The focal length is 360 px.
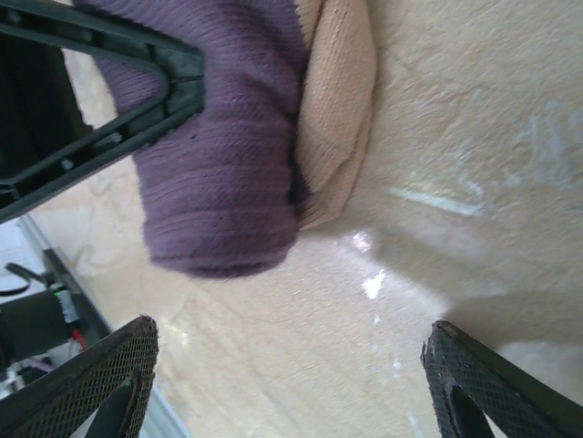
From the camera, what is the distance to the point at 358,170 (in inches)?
4.11

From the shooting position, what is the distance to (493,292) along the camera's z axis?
0.085 m

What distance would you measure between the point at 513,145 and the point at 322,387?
0.348 ft

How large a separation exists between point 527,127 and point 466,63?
19 millimetres

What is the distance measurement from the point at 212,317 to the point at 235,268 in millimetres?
105

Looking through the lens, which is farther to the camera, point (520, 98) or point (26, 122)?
point (26, 122)

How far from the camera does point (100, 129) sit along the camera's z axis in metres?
0.097

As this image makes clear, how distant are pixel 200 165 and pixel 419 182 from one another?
55mm

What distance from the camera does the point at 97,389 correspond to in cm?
7.1

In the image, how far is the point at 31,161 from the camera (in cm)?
10.4

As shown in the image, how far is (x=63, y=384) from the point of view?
62 millimetres

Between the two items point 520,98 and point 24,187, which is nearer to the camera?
point 520,98

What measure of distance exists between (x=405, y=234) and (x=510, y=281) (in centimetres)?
2.7

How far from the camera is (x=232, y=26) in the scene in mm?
78

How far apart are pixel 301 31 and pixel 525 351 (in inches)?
3.60

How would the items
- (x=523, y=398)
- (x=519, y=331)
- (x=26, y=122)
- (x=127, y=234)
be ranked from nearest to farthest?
(x=523, y=398) < (x=519, y=331) < (x=26, y=122) < (x=127, y=234)

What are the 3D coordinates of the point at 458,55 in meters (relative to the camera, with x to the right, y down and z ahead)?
(0.038, -0.036, 0.079)

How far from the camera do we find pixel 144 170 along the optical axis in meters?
0.103

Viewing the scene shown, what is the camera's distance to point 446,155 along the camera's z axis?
86 millimetres

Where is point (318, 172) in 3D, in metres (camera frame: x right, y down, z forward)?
(0.008, -0.012, 0.098)

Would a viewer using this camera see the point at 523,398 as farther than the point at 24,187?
No

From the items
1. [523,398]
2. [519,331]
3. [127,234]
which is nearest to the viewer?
[523,398]

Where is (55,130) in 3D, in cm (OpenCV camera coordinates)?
(-7.4, -2.7, 11.2)
